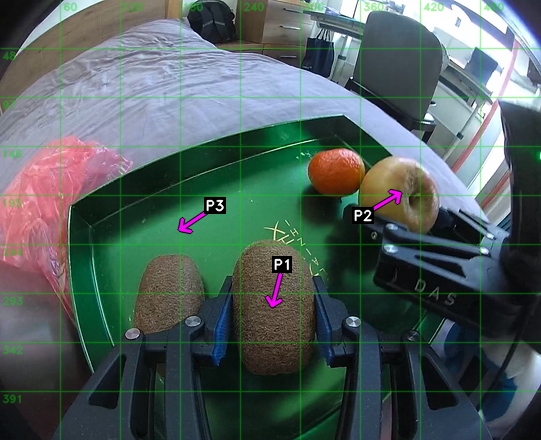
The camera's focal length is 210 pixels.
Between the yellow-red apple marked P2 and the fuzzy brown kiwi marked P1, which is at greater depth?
The yellow-red apple
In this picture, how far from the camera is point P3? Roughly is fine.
144 mm
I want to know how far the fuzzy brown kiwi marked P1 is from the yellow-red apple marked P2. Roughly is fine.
105 mm
